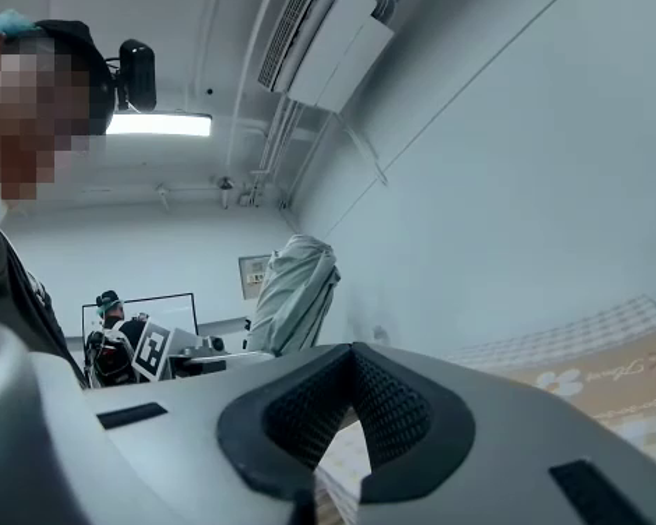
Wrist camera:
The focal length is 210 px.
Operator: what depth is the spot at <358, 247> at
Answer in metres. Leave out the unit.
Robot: 1.954
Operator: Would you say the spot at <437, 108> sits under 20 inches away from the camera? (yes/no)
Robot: no
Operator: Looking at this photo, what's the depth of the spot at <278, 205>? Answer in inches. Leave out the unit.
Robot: 122.5
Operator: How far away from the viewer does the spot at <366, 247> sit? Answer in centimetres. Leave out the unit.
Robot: 185.2
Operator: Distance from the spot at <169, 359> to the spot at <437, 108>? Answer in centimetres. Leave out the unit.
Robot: 163.3
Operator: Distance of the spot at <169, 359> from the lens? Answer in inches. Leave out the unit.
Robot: 7.6
